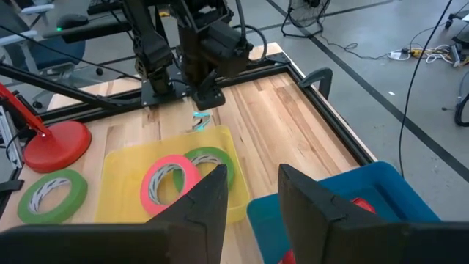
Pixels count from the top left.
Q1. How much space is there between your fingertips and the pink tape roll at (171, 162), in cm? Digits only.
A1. 37.6

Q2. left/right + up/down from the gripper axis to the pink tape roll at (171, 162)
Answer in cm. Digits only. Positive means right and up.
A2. -12.9, -15.8

